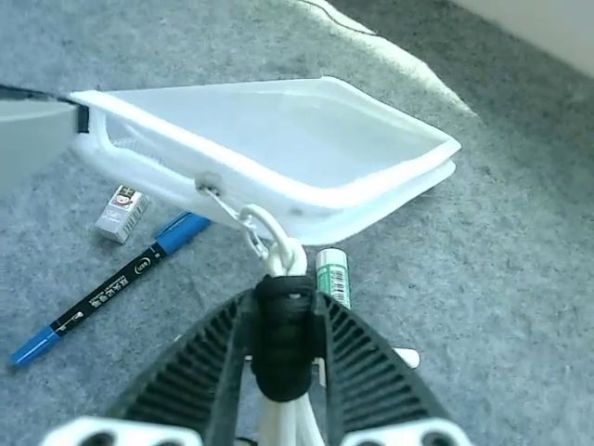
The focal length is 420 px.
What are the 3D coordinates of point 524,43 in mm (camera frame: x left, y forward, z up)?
(-200, 385, 165)

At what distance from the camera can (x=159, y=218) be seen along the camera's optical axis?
0.28 m

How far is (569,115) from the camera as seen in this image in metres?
0.34

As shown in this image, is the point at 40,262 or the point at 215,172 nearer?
the point at 215,172

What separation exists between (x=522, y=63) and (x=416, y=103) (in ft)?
0.38

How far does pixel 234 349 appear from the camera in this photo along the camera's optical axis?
10.1 cm

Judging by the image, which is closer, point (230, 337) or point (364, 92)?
point (230, 337)

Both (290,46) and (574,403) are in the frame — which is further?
(290,46)

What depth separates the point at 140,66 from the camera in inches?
13.63

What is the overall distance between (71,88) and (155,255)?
173 mm

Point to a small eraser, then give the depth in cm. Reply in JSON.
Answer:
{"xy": [122, 210], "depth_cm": 26.6}

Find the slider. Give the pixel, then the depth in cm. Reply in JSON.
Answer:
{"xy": [206, 189], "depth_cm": 16.2}

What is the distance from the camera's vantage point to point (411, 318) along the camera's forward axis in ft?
0.83

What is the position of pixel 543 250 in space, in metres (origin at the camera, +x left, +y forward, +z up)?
(-0.158, 0.281, -0.018)

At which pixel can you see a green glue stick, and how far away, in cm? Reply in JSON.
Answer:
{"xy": [333, 271], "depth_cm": 25.4}

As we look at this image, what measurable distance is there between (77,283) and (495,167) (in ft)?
0.97

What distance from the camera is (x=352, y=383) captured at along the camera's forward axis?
3.51 inches

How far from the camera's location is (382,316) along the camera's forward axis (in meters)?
0.25

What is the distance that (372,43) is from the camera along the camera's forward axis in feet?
1.22

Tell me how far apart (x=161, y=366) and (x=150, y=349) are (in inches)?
6.48
